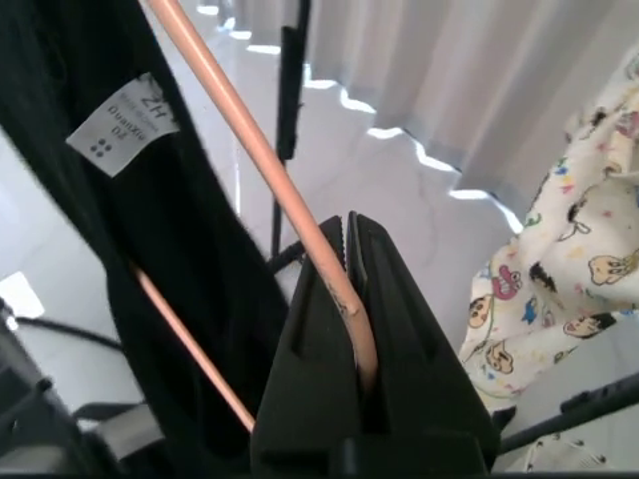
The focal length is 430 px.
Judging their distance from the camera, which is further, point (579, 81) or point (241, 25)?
point (241, 25)

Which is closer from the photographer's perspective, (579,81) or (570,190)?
(570,190)

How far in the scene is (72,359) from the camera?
43.16 inches

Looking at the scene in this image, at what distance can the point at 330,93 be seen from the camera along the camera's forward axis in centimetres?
173.0

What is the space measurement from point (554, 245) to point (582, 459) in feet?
1.492

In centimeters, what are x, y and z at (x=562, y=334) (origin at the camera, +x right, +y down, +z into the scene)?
(27.2, 10.6, 48.4)

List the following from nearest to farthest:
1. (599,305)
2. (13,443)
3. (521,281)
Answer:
1. (13,443)
2. (599,305)
3. (521,281)

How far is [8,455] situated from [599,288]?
1.711 ft

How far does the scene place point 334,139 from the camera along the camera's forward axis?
1.620m

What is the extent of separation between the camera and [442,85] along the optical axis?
4.428 ft

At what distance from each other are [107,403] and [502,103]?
4.302 ft

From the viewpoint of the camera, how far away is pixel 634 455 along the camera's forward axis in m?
1.107

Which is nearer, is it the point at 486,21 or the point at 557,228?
the point at 557,228

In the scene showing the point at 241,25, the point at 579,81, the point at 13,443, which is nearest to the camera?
the point at 13,443

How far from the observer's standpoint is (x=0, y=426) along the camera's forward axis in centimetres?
33.1

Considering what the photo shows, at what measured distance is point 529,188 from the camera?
4.288 feet

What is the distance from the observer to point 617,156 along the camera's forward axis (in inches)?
16.71

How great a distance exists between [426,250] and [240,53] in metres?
1.187

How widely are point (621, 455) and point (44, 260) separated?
1657mm

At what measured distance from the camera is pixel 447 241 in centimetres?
141.5

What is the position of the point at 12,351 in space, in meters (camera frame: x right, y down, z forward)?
(-0.259, 0.095, 0.353)

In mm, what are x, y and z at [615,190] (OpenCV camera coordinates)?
(284, -47, 414)

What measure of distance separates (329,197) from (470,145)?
0.494 meters
